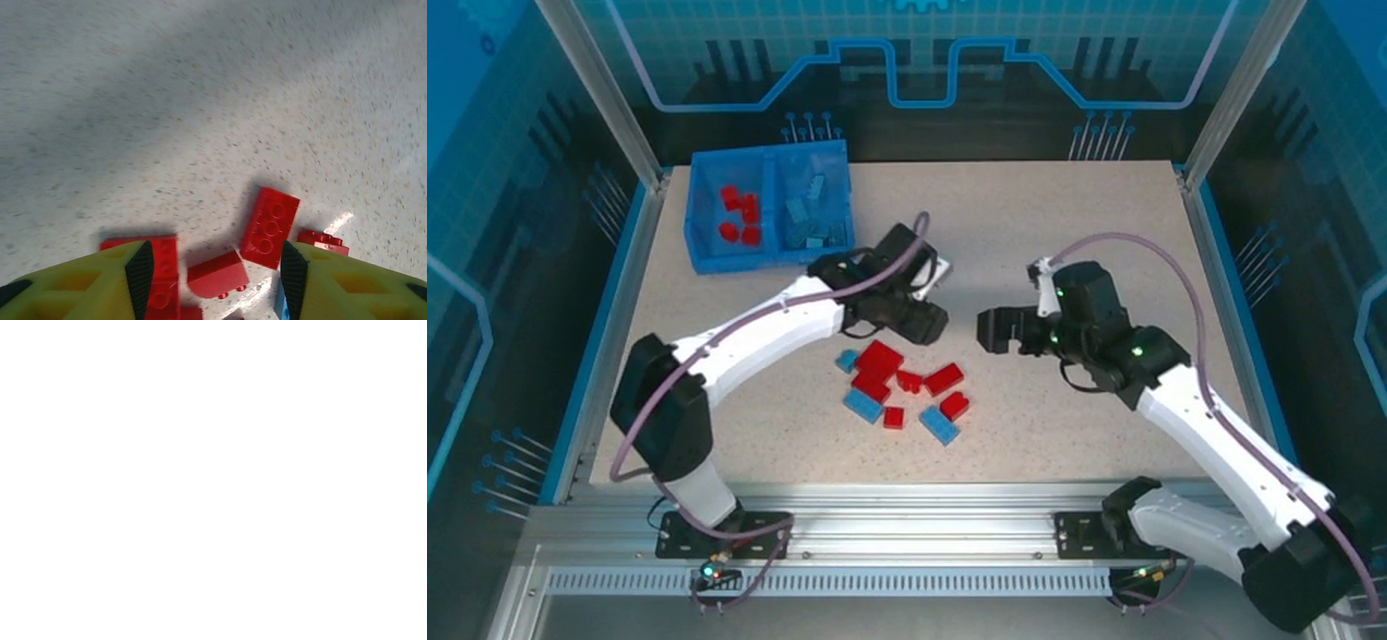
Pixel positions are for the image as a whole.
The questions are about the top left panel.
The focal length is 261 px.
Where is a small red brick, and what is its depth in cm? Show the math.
Location: (217, 273)
Edges: (189, 288), (243, 266)
Size in pixels = sqrt((243 - 189)^2 + (288 - 266)^2) = 58 px
Real size ≈ 4.6 cm
Distance from the camera = focal length * real size / size in pixels = 261 * 4.6 / 58 = 20.7 cm
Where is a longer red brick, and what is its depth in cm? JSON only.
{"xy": [270, 217], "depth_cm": 22.0}
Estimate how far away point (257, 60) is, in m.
0.251
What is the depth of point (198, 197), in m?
0.238
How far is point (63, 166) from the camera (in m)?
0.231
